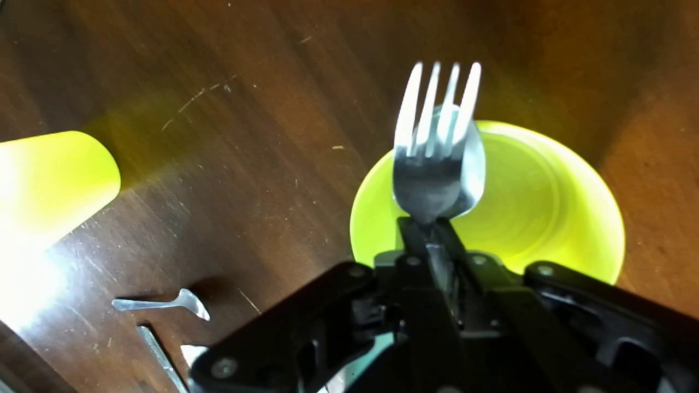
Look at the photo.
what depth is the metal fork at x=428, y=183 at
Answer in cm. No need to be exact. -> About 16 cm.
farther from camera: the spot at pixel x=252, y=328 or the metal spoon at x=474, y=177? -> The metal spoon at x=474, y=177.
Where along the depth axis is the spot at pixel x=103, y=356, counting from the camera (cm)? No need to be exact. -> About 43 cm.
The spot at pixel x=299, y=337 closer than the metal handle at x=162, y=357? Write 1 for yes and 0 for no. -> 1
How far does the spot at pixel x=510, y=76 lie from the point of view of this shot (cm)? No need to be exact. -> About 19 cm.
Looking at this photo, what's the depth of the spot at pixel x=441, y=72 (cm)? No need to be exact. -> About 20 cm.
Estimate the true distance between the metal handle at x=162, y=357 and the spot at pixel x=103, y=356. Answer in cm. No need to be exact. -> About 9 cm.
Next, the distance between the metal fork at x=428, y=183 and the spot at pixel x=510, y=76. Answer in cm. No need to be exact. -> About 7 cm.
